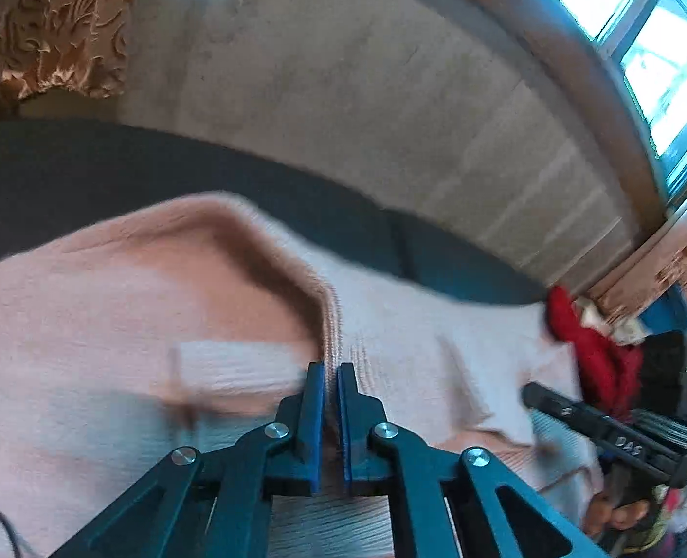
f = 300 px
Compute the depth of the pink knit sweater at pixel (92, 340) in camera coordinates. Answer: About 3.5 inches
